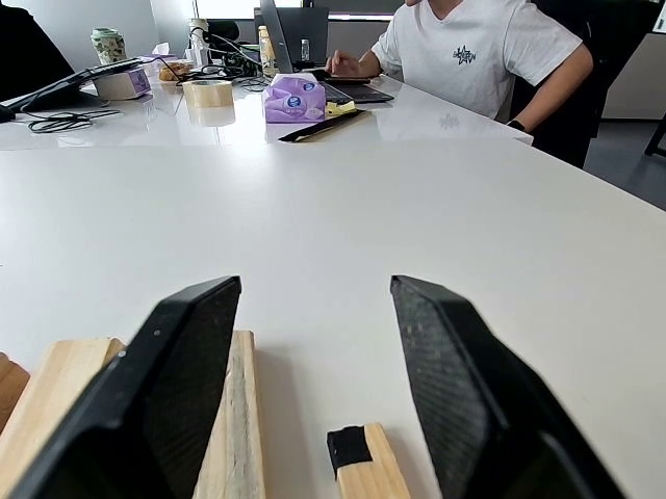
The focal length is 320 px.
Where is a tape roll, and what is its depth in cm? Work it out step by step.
Position in the image: (209, 93)
Opposite edges: (184, 94), (232, 94)
Size in pixels = 232 - 184 = 48 px
Physical size ≈ 10.7 cm
Depth = focal length × physical size / size in pixels = 320 × 10.7 / 48 = 71.3 cm
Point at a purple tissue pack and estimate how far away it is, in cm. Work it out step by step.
Position in the image: (295, 99)
Opposite edges: (263, 98), (325, 98)
Size in pixels = 325 - 263 = 62 px
Physical size ≈ 11.3 cm
Depth = focal length × physical size / size in pixels = 320 × 11.3 / 62 = 58.3 cm
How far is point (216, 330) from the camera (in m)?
0.084
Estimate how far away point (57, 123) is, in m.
0.586
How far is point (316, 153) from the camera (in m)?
0.454
